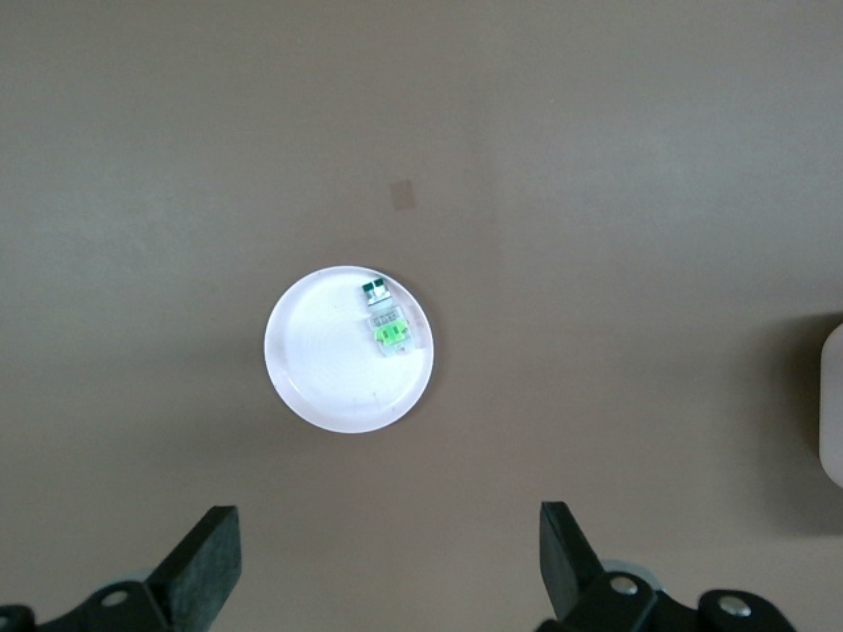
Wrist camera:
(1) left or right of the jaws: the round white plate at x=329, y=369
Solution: left
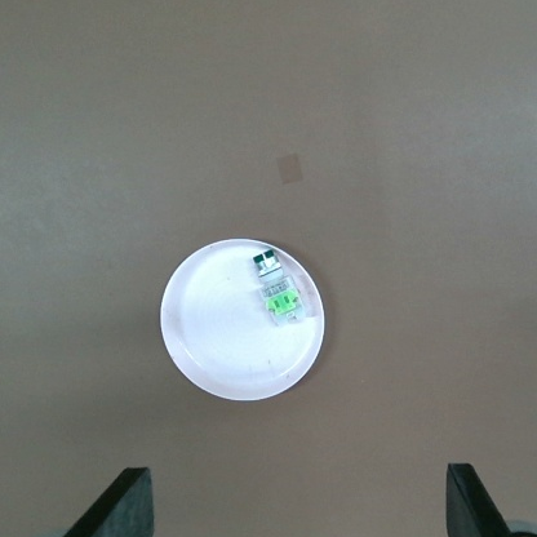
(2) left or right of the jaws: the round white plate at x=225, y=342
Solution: left
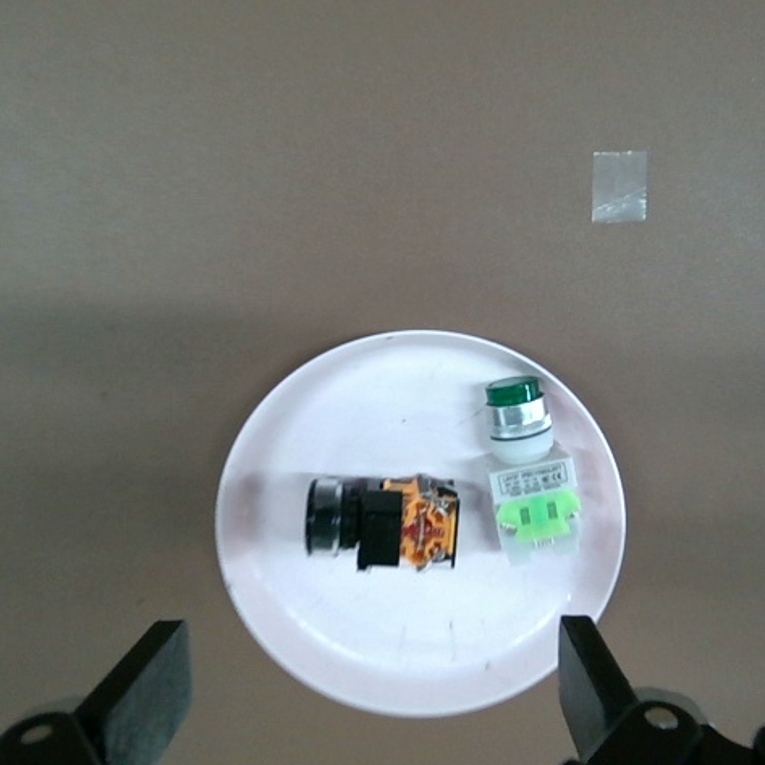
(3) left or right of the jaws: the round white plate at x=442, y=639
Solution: right
